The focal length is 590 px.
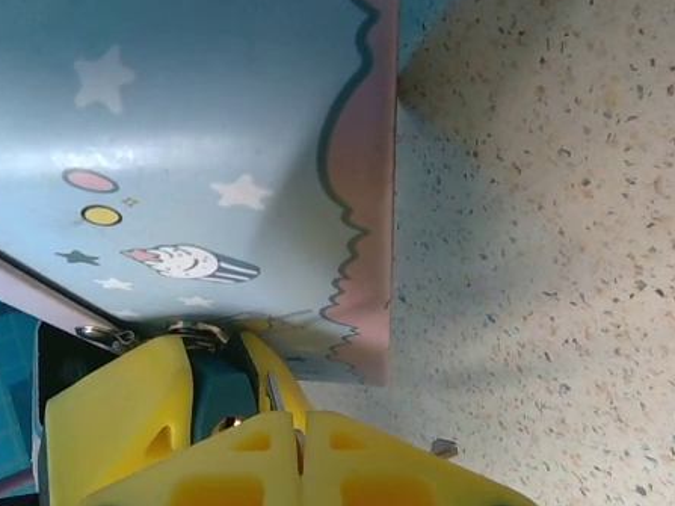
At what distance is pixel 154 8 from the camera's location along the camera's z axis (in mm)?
61

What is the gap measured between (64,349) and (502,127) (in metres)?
0.159

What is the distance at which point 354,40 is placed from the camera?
0.200 feet

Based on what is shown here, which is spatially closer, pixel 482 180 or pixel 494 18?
pixel 494 18

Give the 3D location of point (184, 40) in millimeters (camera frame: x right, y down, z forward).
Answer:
(-16, -23, 60)

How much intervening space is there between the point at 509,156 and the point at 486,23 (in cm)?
4.3

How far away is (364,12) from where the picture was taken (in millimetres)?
61

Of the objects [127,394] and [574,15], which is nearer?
[127,394]

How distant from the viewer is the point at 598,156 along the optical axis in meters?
0.166

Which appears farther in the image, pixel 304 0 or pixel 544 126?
pixel 544 126

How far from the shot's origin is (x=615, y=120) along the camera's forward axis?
0.514 ft

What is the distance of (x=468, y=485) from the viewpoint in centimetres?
7.1

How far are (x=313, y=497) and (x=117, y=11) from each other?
0.190ft

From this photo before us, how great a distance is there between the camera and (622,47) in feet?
0.485

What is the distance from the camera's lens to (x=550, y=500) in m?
0.245

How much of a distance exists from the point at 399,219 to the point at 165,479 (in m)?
0.221

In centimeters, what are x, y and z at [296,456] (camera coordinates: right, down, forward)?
(-0.5, 2.6, 7.7)

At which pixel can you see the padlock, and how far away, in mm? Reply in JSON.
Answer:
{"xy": [213, 398], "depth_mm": 112}

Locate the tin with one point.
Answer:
(110, 82)
